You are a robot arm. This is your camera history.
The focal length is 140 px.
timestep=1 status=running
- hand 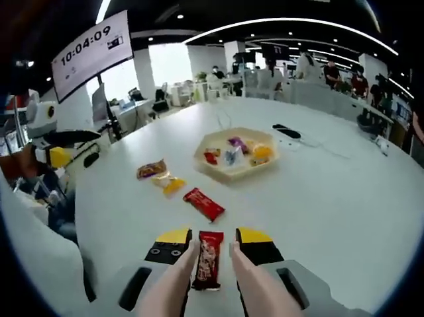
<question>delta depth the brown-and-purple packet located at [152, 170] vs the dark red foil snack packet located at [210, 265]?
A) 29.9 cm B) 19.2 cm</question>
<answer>B) 19.2 cm</answer>
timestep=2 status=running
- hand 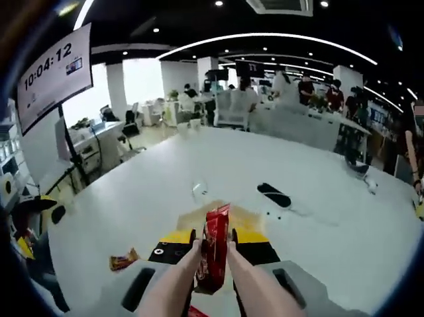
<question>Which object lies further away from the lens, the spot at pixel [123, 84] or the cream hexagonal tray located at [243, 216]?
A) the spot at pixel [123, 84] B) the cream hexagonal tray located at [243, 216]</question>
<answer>A) the spot at pixel [123, 84]</answer>
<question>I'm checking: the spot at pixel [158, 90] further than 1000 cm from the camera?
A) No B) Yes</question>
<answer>A) No</answer>
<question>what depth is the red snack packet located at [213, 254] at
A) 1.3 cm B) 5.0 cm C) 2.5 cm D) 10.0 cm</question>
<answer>D) 10.0 cm</answer>
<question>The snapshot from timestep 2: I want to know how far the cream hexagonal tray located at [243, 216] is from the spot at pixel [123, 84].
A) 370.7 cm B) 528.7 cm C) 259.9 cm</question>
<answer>B) 528.7 cm</answer>
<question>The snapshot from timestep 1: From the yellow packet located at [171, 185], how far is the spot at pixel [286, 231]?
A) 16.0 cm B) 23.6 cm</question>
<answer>B) 23.6 cm</answer>
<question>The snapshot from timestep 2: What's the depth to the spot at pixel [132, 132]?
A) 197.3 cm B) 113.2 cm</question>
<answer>A) 197.3 cm</answer>
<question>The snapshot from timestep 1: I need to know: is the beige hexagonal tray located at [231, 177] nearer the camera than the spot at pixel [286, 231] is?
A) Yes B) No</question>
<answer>B) No</answer>
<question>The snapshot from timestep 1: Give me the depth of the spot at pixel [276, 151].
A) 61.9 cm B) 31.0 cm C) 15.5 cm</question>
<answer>B) 31.0 cm</answer>
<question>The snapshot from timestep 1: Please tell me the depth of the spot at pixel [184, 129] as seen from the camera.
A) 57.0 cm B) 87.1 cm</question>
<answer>A) 57.0 cm</answer>
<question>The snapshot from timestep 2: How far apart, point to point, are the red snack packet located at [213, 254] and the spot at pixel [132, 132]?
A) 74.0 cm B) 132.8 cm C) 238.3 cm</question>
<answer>C) 238.3 cm</answer>
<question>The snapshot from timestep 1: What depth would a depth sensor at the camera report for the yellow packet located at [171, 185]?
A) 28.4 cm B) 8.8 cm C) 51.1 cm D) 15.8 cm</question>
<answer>A) 28.4 cm</answer>
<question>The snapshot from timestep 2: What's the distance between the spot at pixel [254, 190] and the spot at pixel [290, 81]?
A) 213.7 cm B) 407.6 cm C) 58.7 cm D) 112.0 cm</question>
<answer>A) 213.7 cm</answer>
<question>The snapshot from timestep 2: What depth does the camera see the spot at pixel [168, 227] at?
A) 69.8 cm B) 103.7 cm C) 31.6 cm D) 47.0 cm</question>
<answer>C) 31.6 cm</answer>
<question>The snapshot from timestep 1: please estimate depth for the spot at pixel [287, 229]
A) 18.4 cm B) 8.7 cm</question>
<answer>A) 18.4 cm</answer>
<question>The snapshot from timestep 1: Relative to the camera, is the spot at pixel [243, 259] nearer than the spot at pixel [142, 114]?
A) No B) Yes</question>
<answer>B) Yes</answer>
